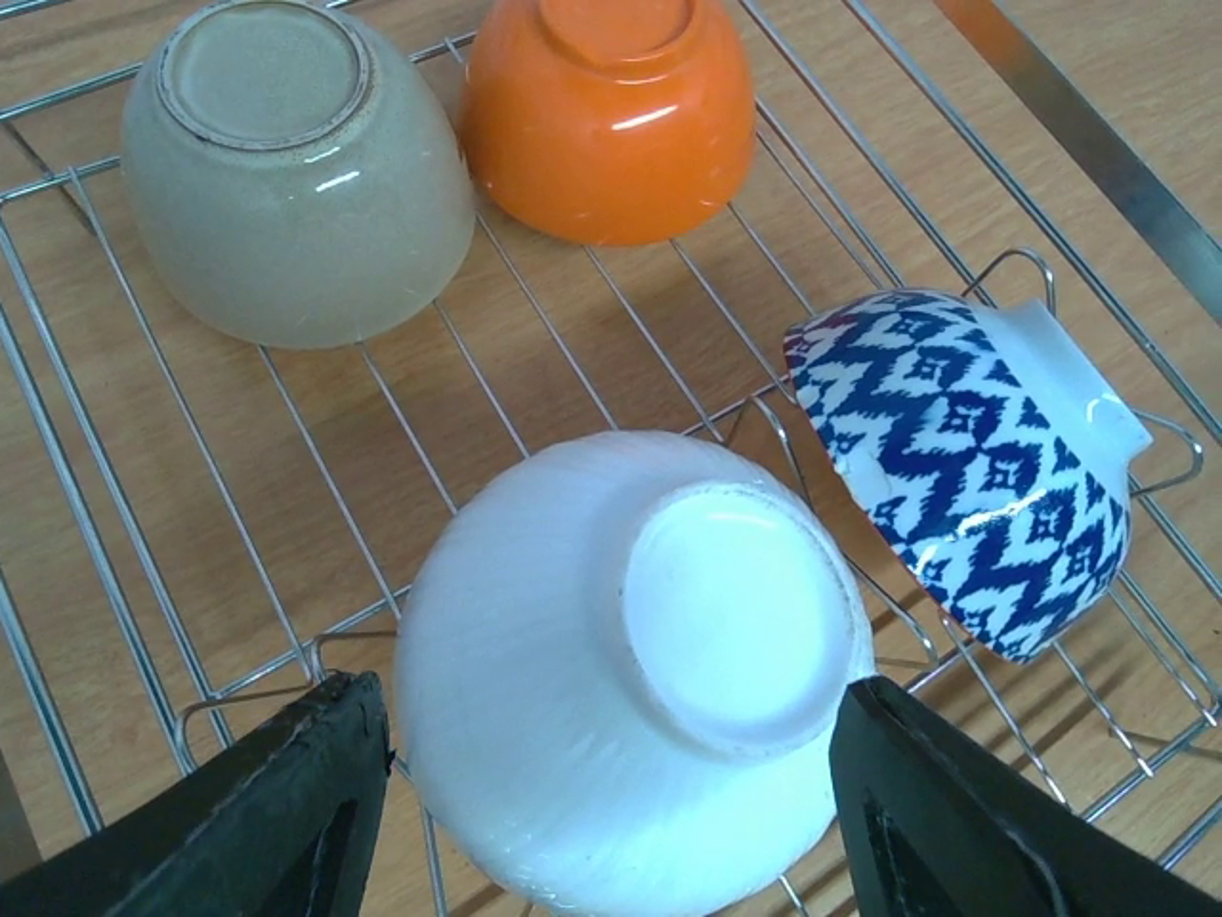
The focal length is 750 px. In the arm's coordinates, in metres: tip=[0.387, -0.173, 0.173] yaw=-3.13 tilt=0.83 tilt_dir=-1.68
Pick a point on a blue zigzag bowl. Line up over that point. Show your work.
Blue zigzag bowl: pixel (978, 438)
Going straight down, the gripper lands at: (579, 724)
Offset right in the picture ~ 0.092 m
Offset up in the picture ~ 0.064 m
Picture right, in the arm's axes = (cos(yaw), sin(yaw)) = (cos(-3.13), sin(-3.13)) = (-1.000, -0.012)
Picture up, in the arm's axes = (-sin(yaw), cos(yaw)) = (0.012, -1.000)
Move = offset right * picture right + offset up * picture up = 0.092 * (-1.000, -0.012) + 0.064 * (0.012, -1.000) = (-0.091, -0.065) m
Target = tip + move = (0.387, -0.173) + (-0.091, -0.065) = (0.296, -0.238) m
Length of the move = sqrt((-0.091)**2 + (-0.065)**2) = 0.112 m
Lined up to begin with (within 0.02 m)? 0.112 >= 0.02, so no
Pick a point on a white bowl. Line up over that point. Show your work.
White bowl: pixel (634, 639)
Going straight down, the gripper lands at: (579, 724)
Offset right in the picture ~ 0.010 m
Offset up in the picture ~ 0.015 m
Picture right, in the arm's axes = (cos(yaw), sin(yaw)) = (cos(-3.13), sin(-3.13)) = (-1.000, -0.012)
Picture up, in the arm's axes = (-sin(yaw), cos(yaw)) = (0.012, -1.000)
Move = offset right * picture right + offset up * picture up = 0.010 * (-1.000, -0.012) + 0.015 * (0.012, -1.000) = (-0.010, -0.015) m
Target = tip + move = (0.387, -0.173) + (-0.010, -0.015) = (0.377, -0.188) m
Length of the move = sqrt((-0.010)**2 + (-0.015)**2) = 0.018 m
Lined up to begin with (within 0.02 m)? 0.018 < 0.02, so yes
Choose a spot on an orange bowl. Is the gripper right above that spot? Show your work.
Orange bowl: pixel (608, 113)
Going straight down, the gripper lands at: (579, 724)
Offset right in the picture ~ 0.008 m
Offset up in the picture ~ 0.190 m
Picture right, in the arm's axes = (cos(yaw), sin(yaw)) = (cos(-3.13), sin(-3.13)) = (-1.000, -0.012)
Picture up, in the arm's axes = (-sin(yaw), cos(yaw)) = (0.012, -1.000)
Move = offset right * picture right + offset up * picture up = 0.008 * (-1.000, -0.012) + 0.190 * (0.012, -1.000) = (-0.006, -0.190) m
Target = tip + move = (0.387, -0.173) + (-0.006, -0.190) = (0.381, -0.363) m
Length of the move = sqrt((-0.006)**2 + (-0.190)**2) = 0.190 m
Lined up (within 0.02 m)? 0.190 >= 0.02, so no
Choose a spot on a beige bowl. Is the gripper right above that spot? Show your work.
Beige bowl: pixel (298, 182)
Going straight down, the gripper lands at: (579, 724)
Offset right in the picture ~ -0.080 m
Offset up in the picture ~ 0.143 m
Picture right, in the arm's axes = (cos(yaw), sin(yaw)) = (cos(-3.13), sin(-3.13)) = (-1.000, -0.012)
Picture up, in the arm's axes = (-sin(yaw), cos(yaw)) = (0.012, -1.000)
Move = offset right * picture right + offset up * picture up = -0.080 * (-1.000, -0.012) + 0.143 * (0.012, -1.000) = (0.082, -0.142) m
Target = tip + move = (0.387, -0.173) + (0.082, -0.142) = (0.469, -0.315) m
Length of the move = sqrt(0.082**2 + (-0.142)**2) = 0.164 m
Lined up (within 0.02 m)? 0.164 >= 0.02, so no
